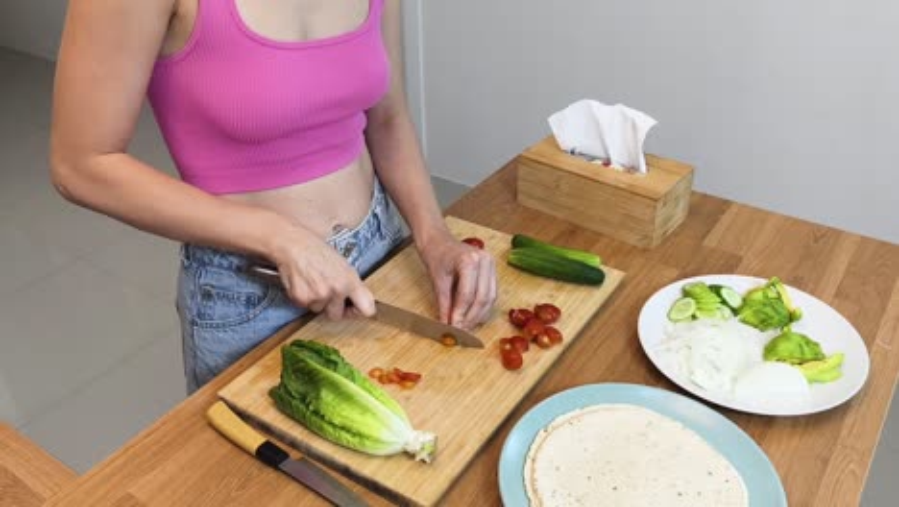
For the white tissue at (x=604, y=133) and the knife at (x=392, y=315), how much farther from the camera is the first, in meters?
About 0.22 m further away.
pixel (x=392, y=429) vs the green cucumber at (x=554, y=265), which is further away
The green cucumber at (x=554, y=265) is deeper.
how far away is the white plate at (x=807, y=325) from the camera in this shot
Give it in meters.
1.38 m, roughly.
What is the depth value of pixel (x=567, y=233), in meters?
1.59 m.
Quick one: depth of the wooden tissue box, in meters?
I'd say 1.55 m.
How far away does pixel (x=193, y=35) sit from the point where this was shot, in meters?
Roughly 1.27 m from the viewpoint.
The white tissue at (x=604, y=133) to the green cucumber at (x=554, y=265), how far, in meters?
0.23 m or so.
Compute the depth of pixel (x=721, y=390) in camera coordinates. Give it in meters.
It's roughly 1.28 m from the lens.
